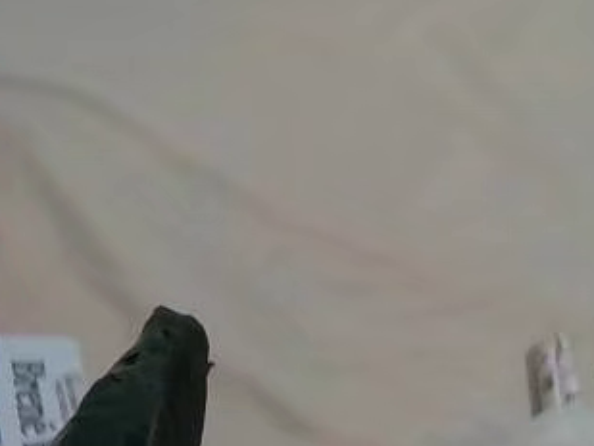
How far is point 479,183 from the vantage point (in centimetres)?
54.8

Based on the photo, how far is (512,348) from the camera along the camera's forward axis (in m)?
0.446

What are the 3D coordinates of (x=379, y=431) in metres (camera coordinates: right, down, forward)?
(0.043, 0.110, 0.408)

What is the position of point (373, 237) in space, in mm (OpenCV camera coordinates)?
(50, 10, 510)

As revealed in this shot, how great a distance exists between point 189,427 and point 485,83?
0.585 meters

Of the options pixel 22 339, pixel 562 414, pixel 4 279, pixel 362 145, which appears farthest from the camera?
pixel 362 145

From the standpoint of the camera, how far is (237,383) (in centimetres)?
42.9

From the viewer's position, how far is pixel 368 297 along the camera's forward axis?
475mm

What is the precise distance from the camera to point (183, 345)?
0.094 m

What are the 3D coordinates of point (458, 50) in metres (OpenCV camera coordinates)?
(0.138, -0.146, 0.679)

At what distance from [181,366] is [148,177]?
1.536ft

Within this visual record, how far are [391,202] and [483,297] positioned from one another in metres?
0.096

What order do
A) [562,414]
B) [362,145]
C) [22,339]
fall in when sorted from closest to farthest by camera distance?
1. [22,339]
2. [562,414]
3. [362,145]

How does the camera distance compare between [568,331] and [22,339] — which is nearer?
[22,339]

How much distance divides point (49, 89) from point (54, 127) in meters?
0.051

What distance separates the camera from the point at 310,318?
0.462 metres

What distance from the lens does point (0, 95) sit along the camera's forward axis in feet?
2.020

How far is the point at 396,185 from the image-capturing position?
1.793ft

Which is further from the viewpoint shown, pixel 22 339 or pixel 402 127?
pixel 402 127

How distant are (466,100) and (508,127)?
0.044m

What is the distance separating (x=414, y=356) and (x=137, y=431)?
380 mm

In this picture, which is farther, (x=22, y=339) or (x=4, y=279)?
(x=4, y=279)

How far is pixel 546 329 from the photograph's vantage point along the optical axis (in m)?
0.457
